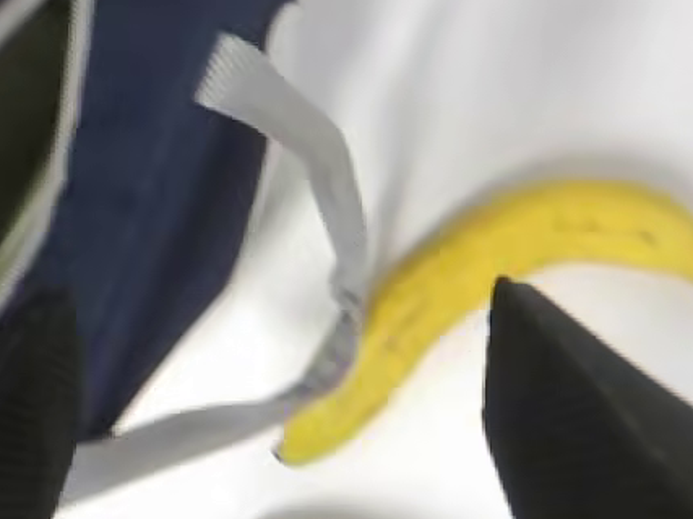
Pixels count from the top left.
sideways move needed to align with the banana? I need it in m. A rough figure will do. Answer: 0.13 m to the right.
